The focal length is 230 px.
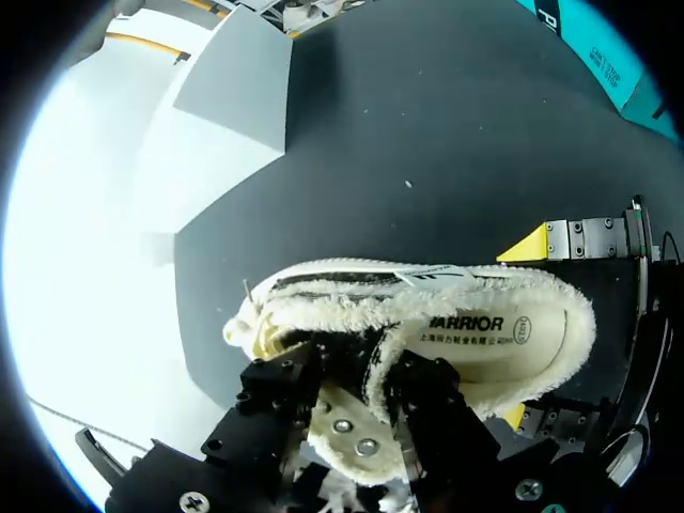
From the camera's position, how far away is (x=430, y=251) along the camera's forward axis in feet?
0.50

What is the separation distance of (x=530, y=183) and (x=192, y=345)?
1.848 ft

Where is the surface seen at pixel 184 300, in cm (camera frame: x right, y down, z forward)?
(-34.2, 7.9, 37.7)

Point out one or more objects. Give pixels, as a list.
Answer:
- shoe [429, 321]

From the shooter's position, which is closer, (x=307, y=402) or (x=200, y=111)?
(x=307, y=402)

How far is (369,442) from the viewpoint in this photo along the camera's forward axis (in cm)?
8.1

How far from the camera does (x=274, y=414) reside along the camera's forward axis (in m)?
0.06

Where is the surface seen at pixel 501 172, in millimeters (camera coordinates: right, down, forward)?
(109, -64, 124)

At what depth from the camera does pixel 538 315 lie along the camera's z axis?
95 millimetres

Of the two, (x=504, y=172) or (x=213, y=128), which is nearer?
(x=504, y=172)

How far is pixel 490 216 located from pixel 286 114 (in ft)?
0.83

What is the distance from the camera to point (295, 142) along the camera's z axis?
220 mm

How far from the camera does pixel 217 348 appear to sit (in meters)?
0.30

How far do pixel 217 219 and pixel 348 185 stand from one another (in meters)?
0.23

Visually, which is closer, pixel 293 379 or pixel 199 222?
pixel 293 379

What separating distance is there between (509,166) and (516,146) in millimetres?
19

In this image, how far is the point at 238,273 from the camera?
10.30 inches

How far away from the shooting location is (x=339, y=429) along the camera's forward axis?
0.09m
